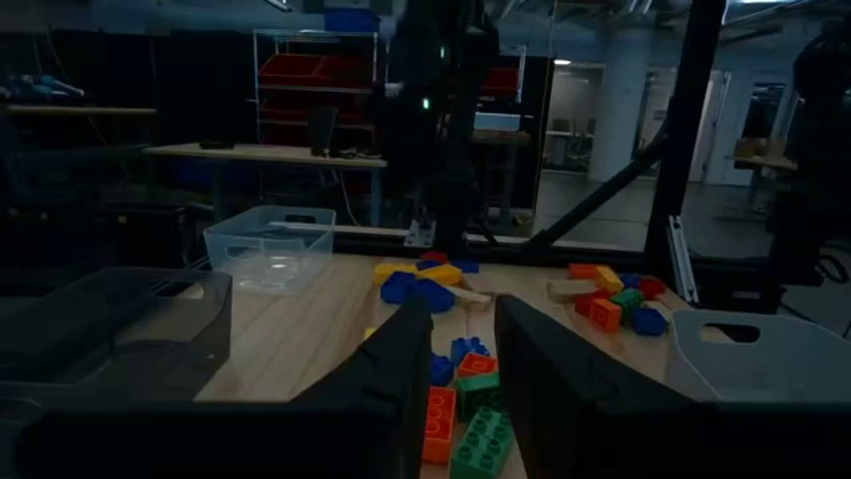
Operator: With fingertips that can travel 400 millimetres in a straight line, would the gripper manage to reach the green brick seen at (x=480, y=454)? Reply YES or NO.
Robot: YES
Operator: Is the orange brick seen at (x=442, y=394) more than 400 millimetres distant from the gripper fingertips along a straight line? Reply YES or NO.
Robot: NO
